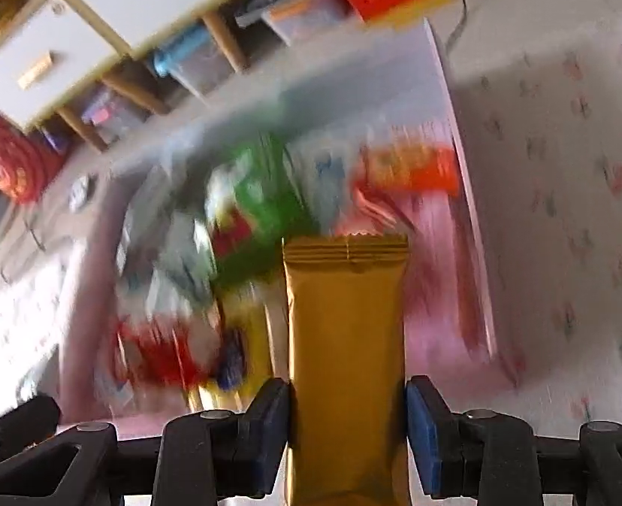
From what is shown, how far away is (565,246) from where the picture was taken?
0.23 m

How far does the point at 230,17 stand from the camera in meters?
1.02

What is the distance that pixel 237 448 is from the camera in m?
0.09

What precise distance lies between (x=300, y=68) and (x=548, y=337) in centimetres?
88.7

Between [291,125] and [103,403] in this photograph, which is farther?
[291,125]

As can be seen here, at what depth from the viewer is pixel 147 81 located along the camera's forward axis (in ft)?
3.83

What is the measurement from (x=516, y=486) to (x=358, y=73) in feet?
0.92

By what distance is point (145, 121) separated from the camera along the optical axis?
1.25 metres

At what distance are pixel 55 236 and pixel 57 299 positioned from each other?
2.975 ft

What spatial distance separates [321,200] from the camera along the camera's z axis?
0.28 m

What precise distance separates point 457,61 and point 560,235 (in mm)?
631

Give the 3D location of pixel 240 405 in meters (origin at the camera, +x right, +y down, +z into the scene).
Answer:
(-0.032, 0.068, 0.246)

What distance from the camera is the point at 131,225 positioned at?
0.32m

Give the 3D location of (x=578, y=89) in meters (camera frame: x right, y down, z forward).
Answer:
(0.139, -0.086, 0.261)

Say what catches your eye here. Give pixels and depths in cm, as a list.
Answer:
- gold snack bar (348, 338): 12.3 cm

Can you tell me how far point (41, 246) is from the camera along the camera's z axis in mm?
1269

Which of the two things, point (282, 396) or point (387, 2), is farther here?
point (387, 2)
